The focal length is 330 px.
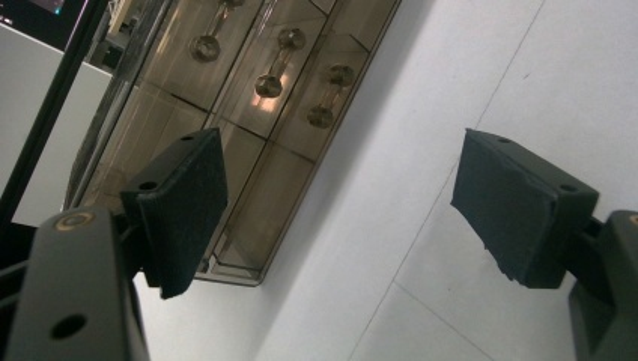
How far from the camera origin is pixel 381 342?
0.13m

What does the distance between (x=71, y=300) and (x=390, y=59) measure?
0.559ft

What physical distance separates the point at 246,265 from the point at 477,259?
12.2cm

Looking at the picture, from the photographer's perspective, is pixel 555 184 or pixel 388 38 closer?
pixel 555 184

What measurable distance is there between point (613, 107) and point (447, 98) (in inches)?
2.25

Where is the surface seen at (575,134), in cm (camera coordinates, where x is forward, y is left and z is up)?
(10.4, -8.2, 1.5)

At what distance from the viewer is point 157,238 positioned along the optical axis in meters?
0.07

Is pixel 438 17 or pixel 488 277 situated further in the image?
pixel 438 17

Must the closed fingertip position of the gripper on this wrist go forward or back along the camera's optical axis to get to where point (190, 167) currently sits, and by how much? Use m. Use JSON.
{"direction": "back", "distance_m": 0.022}

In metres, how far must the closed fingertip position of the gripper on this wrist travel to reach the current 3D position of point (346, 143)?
0.07

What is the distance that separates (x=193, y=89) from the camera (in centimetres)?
14.1

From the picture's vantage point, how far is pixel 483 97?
131 mm

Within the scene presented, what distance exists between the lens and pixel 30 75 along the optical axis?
1.06 m

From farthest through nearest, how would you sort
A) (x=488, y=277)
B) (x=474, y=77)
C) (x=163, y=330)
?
(x=163, y=330), (x=474, y=77), (x=488, y=277)

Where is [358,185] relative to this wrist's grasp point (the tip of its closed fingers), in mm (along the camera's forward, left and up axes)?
(57, -15, -7)

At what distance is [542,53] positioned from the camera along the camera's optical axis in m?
0.12

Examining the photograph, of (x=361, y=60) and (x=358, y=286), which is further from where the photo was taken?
(x=361, y=60)

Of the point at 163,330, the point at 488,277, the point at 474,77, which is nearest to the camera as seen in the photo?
the point at 488,277

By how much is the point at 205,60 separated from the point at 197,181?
2.66 inches

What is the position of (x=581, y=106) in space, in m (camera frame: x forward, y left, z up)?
(0.105, -0.085, 0.024)

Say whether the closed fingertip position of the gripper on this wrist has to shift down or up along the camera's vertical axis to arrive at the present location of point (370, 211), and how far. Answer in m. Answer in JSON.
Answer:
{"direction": "down", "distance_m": 0.019}

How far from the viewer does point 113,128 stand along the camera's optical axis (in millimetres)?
127

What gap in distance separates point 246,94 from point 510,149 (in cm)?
11.4

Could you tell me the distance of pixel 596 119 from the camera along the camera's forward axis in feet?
0.33

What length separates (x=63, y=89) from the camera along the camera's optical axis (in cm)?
78.5

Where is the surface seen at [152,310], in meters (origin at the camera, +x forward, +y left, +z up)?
(0.296, 0.152, -0.118)
